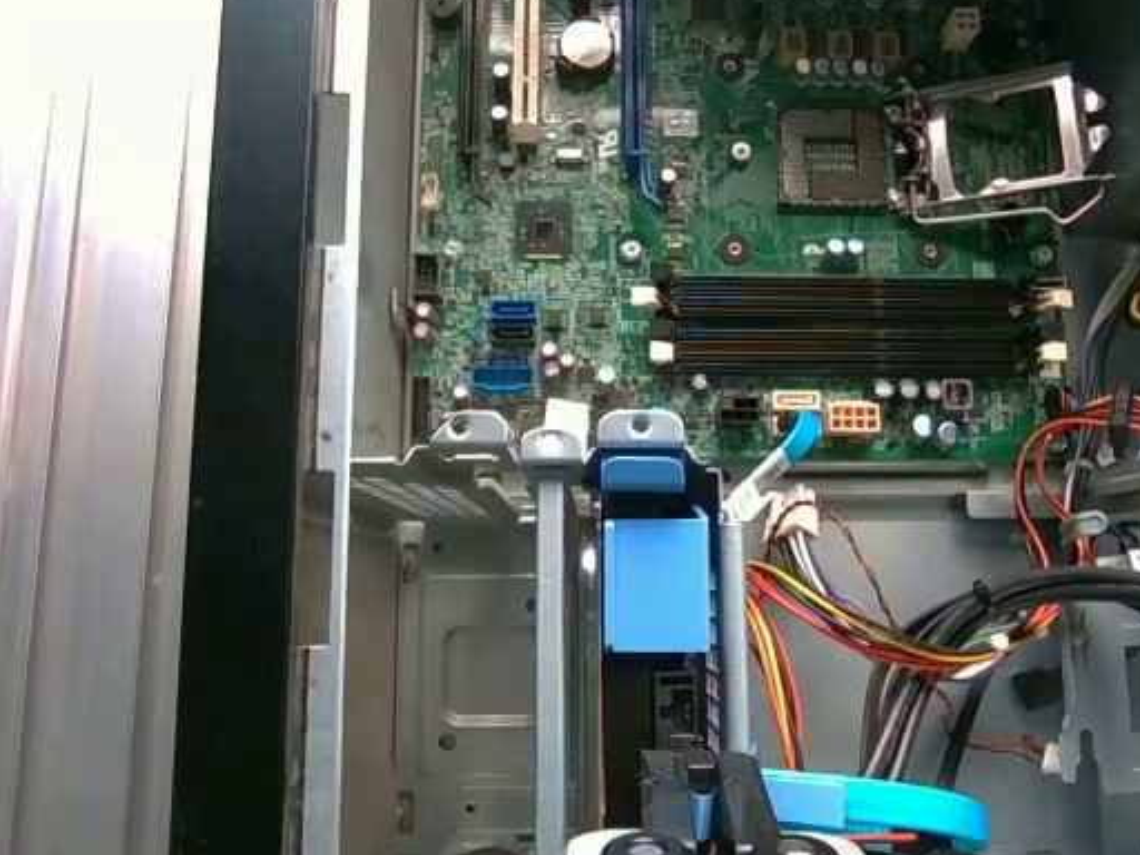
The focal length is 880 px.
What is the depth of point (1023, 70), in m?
0.350
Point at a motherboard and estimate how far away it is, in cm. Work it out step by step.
Location: (691, 170)
Endpoints: (419, 188), (1016, 188)
Span in the image = 1016 - 419 = 597 px
Real span ≈ 22.5 cm
Depth = focal length * real span / span in the image = 880 * 22.5 / 597 = 33.2 cm
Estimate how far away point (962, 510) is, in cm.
33.8
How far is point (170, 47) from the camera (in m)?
0.357
